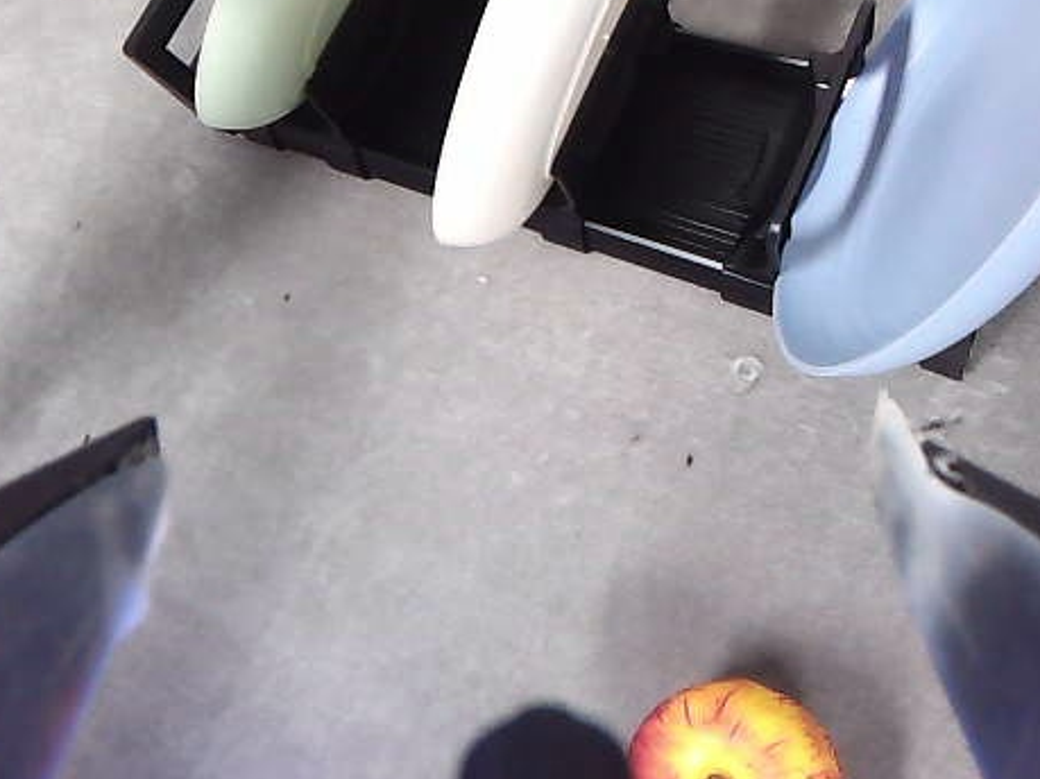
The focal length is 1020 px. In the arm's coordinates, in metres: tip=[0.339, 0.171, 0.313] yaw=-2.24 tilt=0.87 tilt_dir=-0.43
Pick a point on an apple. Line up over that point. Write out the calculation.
Apple: pixel (737, 750)
Where the gripper would land: (729, 661)
Error right in the image ~ 0.029 m
Error up in the image ~ -0.036 m
Image right, in the arm's axes = (cos(yaw), sin(yaw)) = (cos(-2.24), sin(-2.24)) = (-0.620, -0.784)
Image up, in the arm's axes = (-sin(yaw), cos(yaw)) = (0.784, -0.620)
Move = error right * image right + error up * image up = 0.029 * (-0.620, -0.784) + (-0.036) * (0.784, -0.620) = (-0.046, 0.000) m
New position = tip + move = (0.339, 0.171) + (-0.046, 0.000) = (0.293, 0.171) m
Distance to move = sqrt((-0.046)**2 + 0.000**2) = 0.046 m
Lined up before moving (within 0.02 m)? 0.046 >= 0.02, so no
